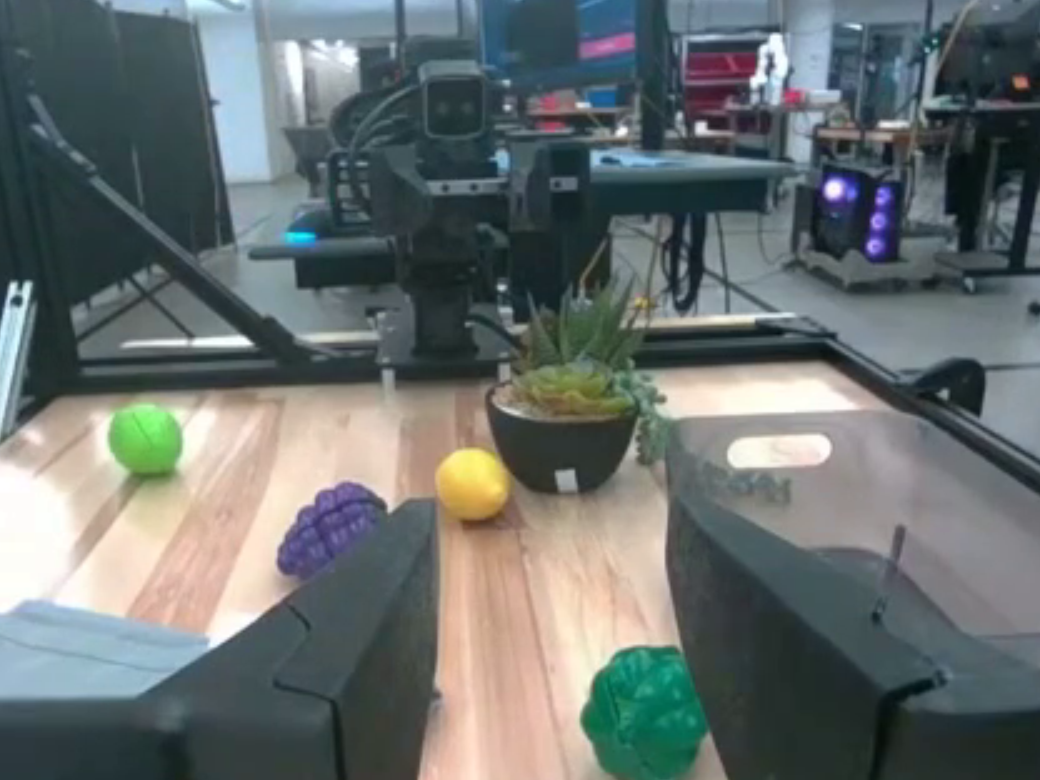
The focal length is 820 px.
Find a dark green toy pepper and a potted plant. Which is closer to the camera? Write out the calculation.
Dark green toy pepper: pixel (643, 723), depth ≈ 28.8 cm
Potted plant: pixel (578, 403), depth ≈ 50.2 cm
Compare the depths: 28.8 < 50.2
Closer to the camera: dark green toy pepper
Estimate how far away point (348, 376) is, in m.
0.756
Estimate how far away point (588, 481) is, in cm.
52.4
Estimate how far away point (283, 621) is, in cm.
7.0
